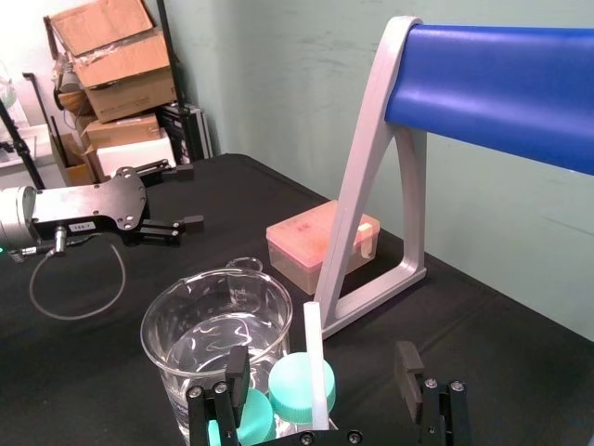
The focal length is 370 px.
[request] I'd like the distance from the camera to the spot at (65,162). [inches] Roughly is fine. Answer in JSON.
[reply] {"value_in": 88}
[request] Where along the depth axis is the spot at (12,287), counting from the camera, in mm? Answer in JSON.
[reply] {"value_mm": 449}
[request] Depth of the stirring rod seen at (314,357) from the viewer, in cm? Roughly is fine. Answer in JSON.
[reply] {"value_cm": 17}
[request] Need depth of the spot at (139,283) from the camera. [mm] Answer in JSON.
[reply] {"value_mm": 444}
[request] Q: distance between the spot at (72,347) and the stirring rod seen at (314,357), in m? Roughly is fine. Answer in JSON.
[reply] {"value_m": 0.31}
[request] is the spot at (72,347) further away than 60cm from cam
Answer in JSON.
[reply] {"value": false}
